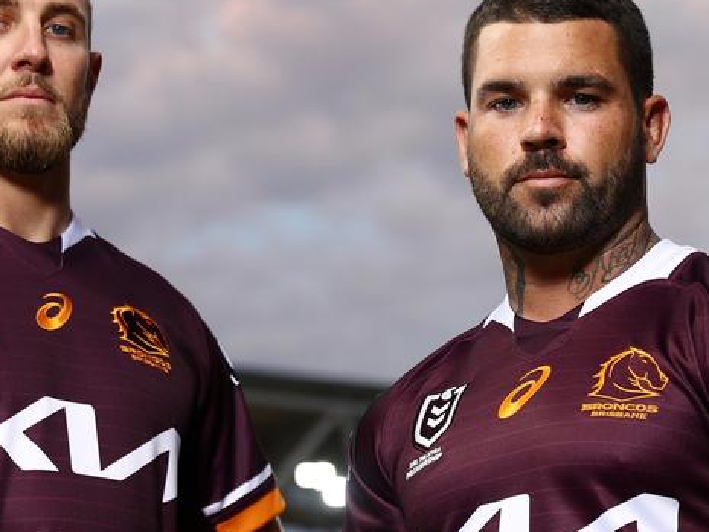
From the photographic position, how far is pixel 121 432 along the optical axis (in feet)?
12.1

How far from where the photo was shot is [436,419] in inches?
155

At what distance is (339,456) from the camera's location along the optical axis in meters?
24.7

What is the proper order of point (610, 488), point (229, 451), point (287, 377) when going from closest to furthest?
point (610, 488) < point (229, 451) < point (287, 377)

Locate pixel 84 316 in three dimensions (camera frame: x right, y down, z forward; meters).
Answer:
(-0.60, 0.11, 3.83)

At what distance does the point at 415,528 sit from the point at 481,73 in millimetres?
1043

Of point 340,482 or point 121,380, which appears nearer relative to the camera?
point 121,380

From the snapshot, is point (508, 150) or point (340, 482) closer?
point (508, 150)

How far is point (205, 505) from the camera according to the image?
413cm

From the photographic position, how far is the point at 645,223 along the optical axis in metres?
4.02

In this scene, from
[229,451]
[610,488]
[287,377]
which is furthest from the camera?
[287,377]

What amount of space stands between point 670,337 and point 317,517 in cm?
2327

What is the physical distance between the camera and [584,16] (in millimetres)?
3958

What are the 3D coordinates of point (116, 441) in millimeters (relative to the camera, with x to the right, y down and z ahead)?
(-511, 376, 3671)

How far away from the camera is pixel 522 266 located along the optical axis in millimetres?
4041

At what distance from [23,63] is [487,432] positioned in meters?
1.31

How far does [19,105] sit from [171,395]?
73 centimetres

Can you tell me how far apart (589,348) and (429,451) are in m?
0.44

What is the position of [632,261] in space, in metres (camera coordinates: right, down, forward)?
(0.62, -0.01, 3.94)

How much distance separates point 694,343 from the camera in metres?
3.56

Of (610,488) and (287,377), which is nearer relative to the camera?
(610,488)

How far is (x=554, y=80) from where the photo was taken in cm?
388

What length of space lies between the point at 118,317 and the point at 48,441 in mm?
416
